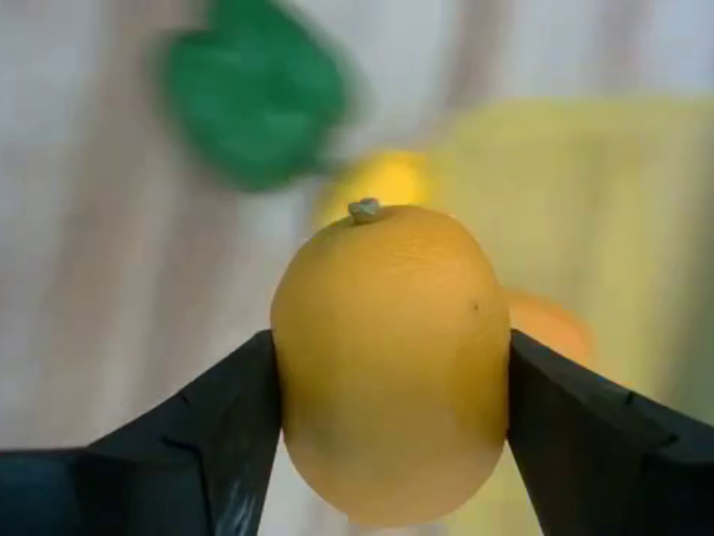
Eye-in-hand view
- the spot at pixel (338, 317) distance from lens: 8.7 cm
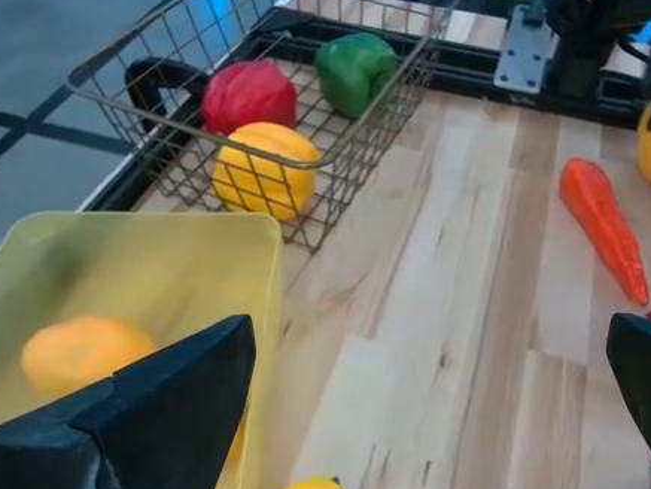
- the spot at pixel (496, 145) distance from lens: 48.1 cm
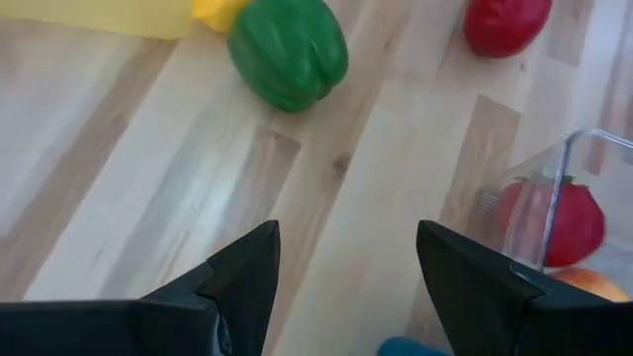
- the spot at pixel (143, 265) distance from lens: 23.6 cm
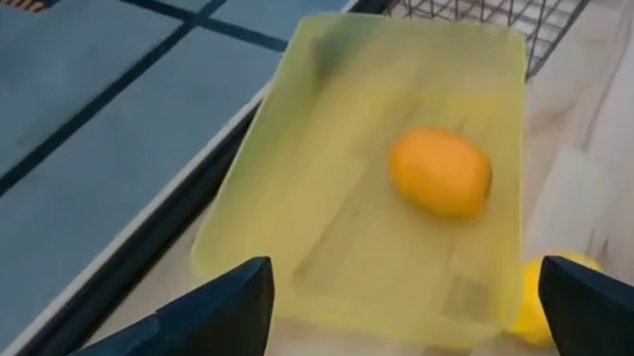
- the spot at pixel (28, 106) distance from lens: 190.0 cm
